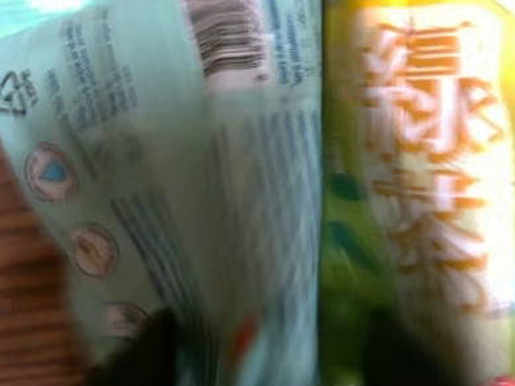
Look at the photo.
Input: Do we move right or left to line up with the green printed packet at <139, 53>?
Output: left
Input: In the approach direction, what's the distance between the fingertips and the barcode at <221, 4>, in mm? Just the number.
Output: 25
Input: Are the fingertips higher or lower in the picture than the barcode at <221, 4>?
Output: lower
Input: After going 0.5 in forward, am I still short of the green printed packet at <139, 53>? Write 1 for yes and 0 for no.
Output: 1
